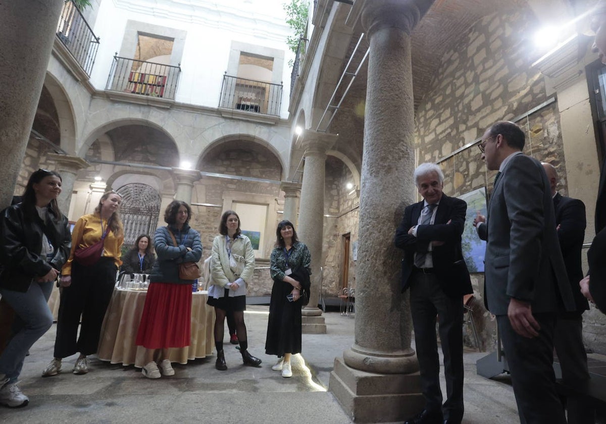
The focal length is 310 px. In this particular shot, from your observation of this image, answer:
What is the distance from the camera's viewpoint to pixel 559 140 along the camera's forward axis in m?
3.54

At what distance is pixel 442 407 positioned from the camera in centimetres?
176

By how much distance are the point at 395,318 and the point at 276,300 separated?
125 centimetres

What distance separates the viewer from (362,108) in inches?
303

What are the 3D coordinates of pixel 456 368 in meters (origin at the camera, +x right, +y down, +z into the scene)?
(0.85, 0.87, 1.75)

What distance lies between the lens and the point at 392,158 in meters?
2.33

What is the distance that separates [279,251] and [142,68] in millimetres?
12741

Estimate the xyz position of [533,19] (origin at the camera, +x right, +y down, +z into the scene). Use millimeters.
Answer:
(3026, -2529, 4125)

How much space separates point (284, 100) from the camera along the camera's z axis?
10.8 metres

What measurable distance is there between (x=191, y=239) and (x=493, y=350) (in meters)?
4.11

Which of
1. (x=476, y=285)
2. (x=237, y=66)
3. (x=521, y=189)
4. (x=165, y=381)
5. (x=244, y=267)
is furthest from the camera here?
(x=237, y=66)

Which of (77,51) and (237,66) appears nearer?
(77,51)

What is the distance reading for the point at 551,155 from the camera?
11.9 feet

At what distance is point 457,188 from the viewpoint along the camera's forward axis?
5199mm

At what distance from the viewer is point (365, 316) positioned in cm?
217

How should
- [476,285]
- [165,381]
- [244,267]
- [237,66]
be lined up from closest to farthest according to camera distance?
1. [165,381]
2. [244,267]
3. [476,285]
4. [237,66]

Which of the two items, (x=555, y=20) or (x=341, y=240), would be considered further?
(x=341, y=240)

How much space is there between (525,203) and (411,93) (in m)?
1.56

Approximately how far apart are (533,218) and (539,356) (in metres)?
0.55

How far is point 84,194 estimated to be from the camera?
10.9 meters

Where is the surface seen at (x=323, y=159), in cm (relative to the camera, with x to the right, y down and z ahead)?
(39, -101, 603)

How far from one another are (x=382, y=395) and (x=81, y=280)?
8.39ft

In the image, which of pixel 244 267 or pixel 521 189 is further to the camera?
pixel 244 267
